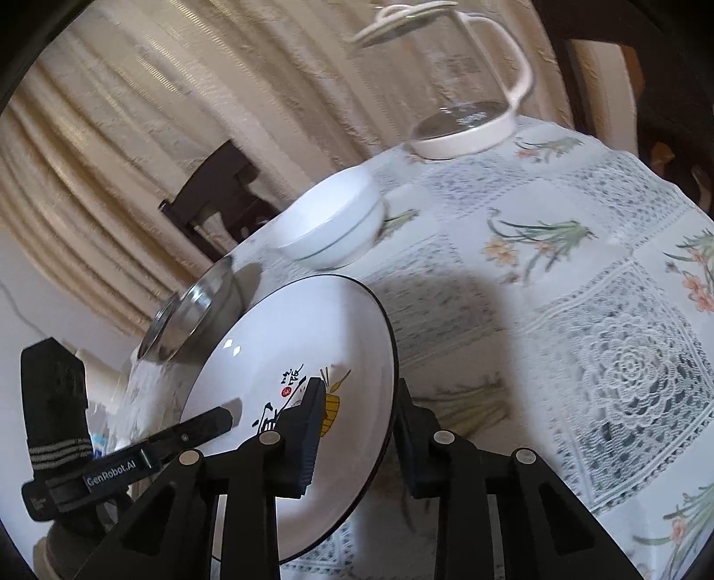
**Question:** What depth does the camera see the spot at pixel column 341, row 187 at, in cm? Number only.
**Answer:** 25.4

**Question:** Depth to the spot at pixel column 546, row 255, please. (in cm) Number only.
**Answer:** 13.5

**Question:** How far is the spot at pixel column 537, row 381 from where the picture was taken, in cm? Number only.
**Answer:** 10.4

**Question:** Estimate the distance from the camera to the spot at pixel column 446, row 109. (in cm) Number only.
**Answer:** 29.7

